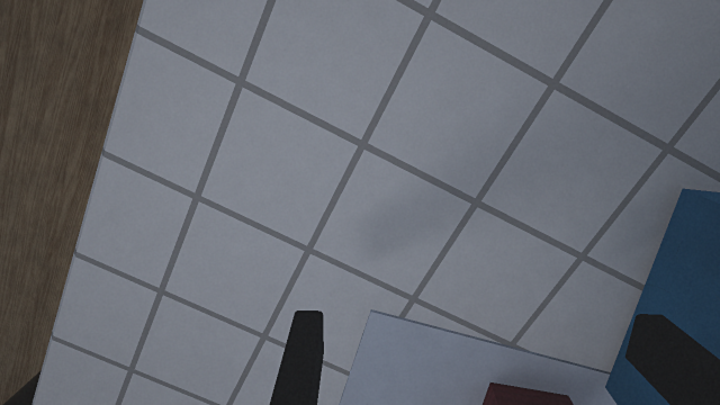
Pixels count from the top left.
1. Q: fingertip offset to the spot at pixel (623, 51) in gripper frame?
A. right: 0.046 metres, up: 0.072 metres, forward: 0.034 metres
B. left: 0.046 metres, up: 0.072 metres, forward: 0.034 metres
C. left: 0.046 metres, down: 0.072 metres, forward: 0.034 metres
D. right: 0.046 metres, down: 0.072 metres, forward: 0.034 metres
A
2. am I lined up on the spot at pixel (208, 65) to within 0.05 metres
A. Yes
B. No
B
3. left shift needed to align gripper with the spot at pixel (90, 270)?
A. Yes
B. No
A
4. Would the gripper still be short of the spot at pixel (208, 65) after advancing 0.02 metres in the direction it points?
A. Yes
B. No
A
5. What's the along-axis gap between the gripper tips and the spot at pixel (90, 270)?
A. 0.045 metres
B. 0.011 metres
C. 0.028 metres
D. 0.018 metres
A
